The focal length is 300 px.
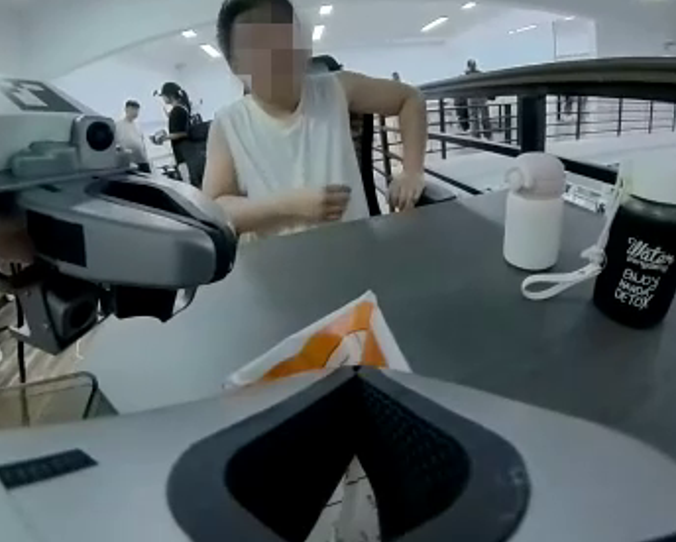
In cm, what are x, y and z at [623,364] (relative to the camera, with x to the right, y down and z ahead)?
(23.4, 8.7, 18.5)

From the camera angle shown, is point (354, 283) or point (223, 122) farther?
point (223, 122)

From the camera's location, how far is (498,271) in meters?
0.334

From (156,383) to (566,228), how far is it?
567mm

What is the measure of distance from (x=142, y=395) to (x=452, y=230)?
456 mm

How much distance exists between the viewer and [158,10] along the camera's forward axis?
2327 mm

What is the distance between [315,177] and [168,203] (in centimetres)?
54.2

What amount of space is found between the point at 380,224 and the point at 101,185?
436 millimetres

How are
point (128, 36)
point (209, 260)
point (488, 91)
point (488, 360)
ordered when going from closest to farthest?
point (209, 260) → point (488, 360) → point (488, 91) → point (128, 36)

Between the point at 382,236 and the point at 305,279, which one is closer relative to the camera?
the point at 305,279

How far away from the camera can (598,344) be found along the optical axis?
210 mm

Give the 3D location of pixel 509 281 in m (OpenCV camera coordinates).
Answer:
(0.197, 0.016, 0.313)

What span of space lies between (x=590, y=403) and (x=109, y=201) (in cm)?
31.8

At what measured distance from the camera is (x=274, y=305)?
359mm

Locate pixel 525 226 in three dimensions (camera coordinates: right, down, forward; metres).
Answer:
(0.212, -0.046, 0.297)

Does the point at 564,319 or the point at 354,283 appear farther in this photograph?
the point at 354,283

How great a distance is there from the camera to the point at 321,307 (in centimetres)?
34.1

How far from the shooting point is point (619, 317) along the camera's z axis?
0.214 metres

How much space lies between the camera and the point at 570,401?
17.9 centimetres

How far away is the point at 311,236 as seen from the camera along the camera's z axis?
517 mm

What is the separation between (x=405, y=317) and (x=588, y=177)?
589mm

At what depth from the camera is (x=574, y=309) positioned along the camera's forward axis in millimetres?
252

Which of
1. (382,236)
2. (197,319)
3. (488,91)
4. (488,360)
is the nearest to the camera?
(488,360)
